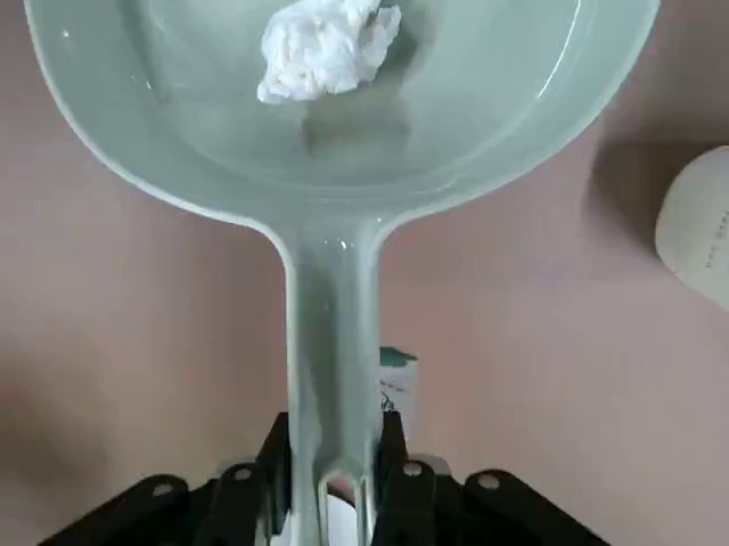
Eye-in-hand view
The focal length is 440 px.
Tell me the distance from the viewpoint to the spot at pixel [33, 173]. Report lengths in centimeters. 42.3 centimeters
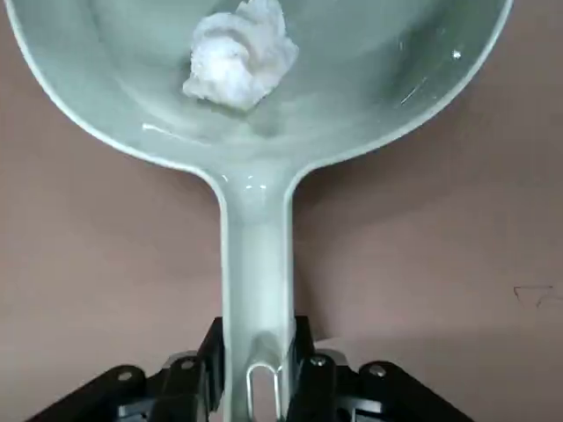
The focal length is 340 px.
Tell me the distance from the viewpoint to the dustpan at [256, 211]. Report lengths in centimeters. 15.0 centimeters
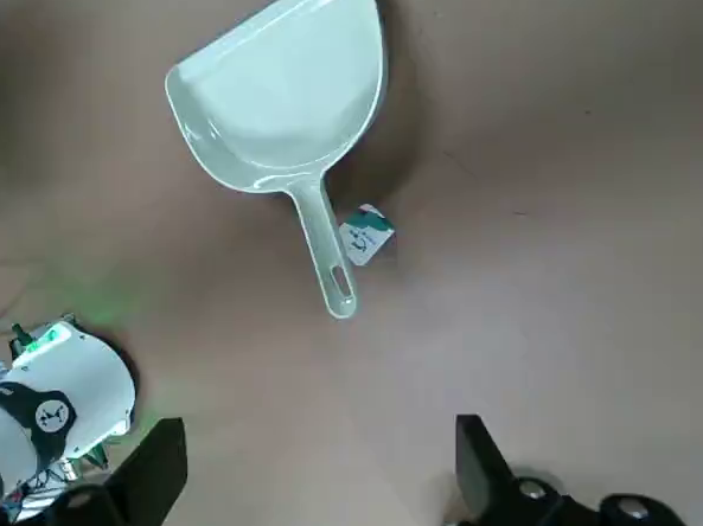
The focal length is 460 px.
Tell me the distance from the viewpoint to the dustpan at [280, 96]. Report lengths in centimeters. 45.4 centimeters
